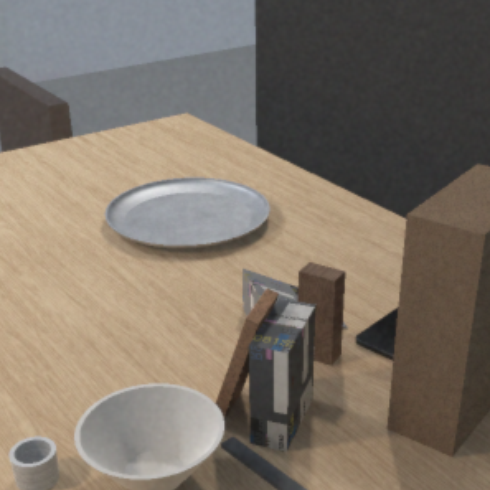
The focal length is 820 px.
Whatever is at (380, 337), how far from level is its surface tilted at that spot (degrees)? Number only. 1
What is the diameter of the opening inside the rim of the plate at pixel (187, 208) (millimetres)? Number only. 235
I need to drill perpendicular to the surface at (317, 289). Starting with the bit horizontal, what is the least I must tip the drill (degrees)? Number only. 0
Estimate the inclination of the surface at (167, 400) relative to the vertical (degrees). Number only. 34
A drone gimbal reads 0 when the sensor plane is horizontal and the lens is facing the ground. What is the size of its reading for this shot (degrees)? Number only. 63
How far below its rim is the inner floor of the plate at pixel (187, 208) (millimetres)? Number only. 14
